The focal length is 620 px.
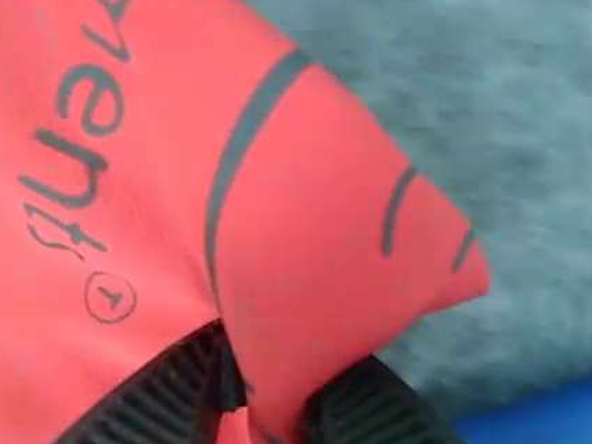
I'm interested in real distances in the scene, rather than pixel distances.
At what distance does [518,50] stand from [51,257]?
0.119 meters

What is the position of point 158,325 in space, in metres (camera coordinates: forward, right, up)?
(0.143, -0.031, -0.024)

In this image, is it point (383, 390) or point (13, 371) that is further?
point (13, 371)

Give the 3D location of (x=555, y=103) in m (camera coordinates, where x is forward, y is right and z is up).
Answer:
(0.149, 0.063, 0.029)

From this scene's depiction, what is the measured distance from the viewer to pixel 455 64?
0.148m

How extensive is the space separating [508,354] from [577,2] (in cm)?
8.8

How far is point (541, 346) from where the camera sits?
16.1 cm

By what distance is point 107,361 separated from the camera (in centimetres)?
14.9

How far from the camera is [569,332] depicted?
0.527ft

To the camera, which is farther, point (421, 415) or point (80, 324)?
point (80, 324)

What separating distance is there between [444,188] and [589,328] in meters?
0.054

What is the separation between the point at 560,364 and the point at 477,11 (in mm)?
92

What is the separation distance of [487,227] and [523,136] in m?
0.024

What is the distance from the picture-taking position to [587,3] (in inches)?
5.70

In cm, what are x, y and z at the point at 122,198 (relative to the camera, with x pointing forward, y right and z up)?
(13.5, -3.7, 0.5)

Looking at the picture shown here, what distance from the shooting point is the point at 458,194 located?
0.154 meters

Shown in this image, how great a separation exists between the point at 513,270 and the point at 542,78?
4.8 cm

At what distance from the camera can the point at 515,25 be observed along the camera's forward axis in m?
0.146

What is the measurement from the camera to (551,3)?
0.145 m

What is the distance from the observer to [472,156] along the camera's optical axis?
15.2cm

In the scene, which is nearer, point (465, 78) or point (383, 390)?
point (383, 390)
